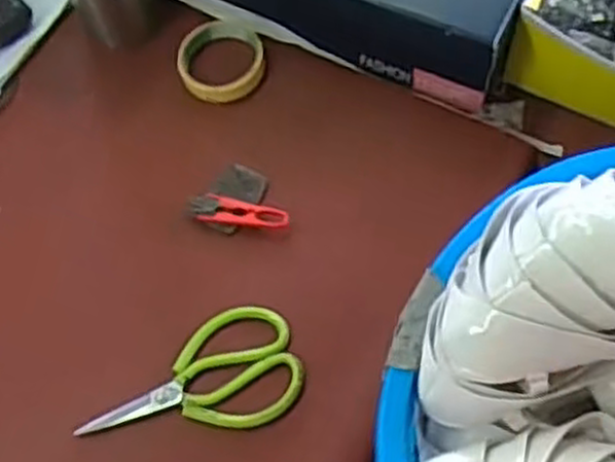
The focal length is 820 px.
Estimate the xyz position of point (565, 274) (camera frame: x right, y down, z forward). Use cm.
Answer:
(16.5, 2.8, 51.7)

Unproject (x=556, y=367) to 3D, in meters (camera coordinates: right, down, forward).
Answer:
(0.168, 0.092, 0.542)

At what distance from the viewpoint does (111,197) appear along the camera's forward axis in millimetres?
782

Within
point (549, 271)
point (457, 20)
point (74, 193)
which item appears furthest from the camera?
point (74, 193)

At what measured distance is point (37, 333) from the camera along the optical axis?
2.388ft

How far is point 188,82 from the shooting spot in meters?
0.805

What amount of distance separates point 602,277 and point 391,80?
358mm

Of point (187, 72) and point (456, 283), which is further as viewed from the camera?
point (187, 72)

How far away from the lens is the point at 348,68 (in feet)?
2.668

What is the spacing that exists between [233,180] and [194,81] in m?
0.117

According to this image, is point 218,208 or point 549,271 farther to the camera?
point 218,208

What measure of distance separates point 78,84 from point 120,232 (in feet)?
0.544

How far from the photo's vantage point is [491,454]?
0.546 meters

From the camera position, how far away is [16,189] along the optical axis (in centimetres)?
77.9

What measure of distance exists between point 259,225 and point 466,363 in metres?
0.254

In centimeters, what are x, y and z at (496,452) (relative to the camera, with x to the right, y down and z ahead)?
(12.8, 15.0, 54.7)

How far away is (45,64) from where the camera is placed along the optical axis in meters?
0.828

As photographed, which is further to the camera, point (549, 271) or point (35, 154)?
point (35, 154)

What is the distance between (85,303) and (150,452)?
15.1cm

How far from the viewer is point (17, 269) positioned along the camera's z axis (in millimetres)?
755

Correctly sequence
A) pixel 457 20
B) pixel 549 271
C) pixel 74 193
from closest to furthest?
pixel 549 271 < pixel 457 20 < pixel 74 193

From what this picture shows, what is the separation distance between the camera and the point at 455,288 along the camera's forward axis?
1.830ft

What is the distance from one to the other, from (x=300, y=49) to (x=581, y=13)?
10.53 inches
